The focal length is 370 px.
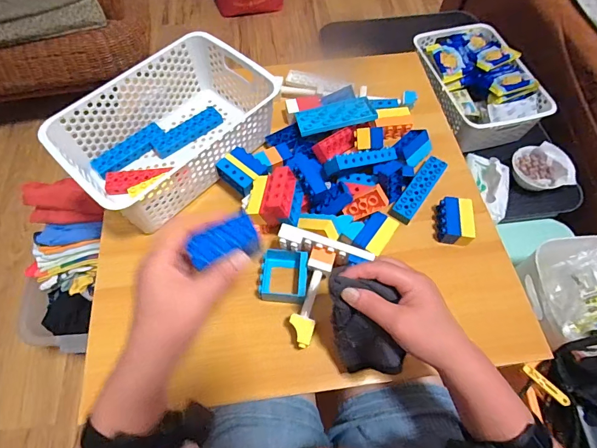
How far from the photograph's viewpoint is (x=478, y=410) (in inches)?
13.91

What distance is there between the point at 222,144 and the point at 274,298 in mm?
232

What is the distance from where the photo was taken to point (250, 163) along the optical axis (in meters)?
0.555

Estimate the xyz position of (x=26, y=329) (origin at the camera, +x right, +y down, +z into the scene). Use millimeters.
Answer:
(-546, 211, 717)

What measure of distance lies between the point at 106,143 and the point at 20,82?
2.718 ft

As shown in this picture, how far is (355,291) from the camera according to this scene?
0.381 m

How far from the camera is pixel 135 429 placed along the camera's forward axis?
301 mm

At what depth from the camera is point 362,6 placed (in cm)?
172.9

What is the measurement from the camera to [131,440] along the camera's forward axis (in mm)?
303

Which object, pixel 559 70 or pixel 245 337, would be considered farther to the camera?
pixel 559 70

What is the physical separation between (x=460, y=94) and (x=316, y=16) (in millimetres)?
1090

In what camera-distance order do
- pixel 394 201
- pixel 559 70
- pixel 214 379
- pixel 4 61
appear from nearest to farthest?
pixel 214 379, pixel 394 201, pixel 559 70, pixel 4 61

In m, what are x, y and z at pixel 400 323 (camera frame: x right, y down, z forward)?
(0.098, 0.096, 0.362)

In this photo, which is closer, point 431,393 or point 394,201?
point 431,393

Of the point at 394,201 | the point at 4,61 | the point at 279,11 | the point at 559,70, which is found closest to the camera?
the point at 394,201

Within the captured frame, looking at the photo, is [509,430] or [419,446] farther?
[419,446]

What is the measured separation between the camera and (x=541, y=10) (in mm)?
908

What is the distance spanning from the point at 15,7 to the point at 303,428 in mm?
1263

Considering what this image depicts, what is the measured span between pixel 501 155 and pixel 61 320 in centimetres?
102.5

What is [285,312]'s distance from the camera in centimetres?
50.3

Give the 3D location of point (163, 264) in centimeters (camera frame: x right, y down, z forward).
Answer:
(-11.6, 3.5, 31.2)

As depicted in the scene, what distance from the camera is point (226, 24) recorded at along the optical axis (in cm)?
164.6

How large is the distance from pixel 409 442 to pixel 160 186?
17.82 inches
